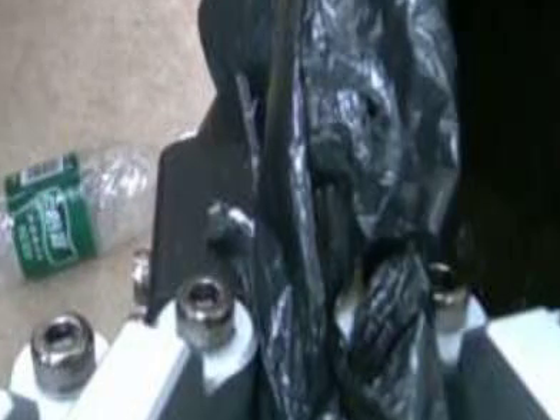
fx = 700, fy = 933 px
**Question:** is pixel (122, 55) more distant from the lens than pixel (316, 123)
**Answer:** Yes

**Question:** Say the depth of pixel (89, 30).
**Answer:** I'd estimate 59.2 cm.

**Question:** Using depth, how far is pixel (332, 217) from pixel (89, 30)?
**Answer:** It comes to 53.3 cm.

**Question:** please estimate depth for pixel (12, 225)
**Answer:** Roughly 45.9 cm.

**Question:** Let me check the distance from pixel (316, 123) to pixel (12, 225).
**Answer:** Somewhere around 40.1 cm.

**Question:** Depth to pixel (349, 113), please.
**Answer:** Its depth is about 10.6 cm.

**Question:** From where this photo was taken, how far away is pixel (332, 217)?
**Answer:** Estimated at 10.5 cm.

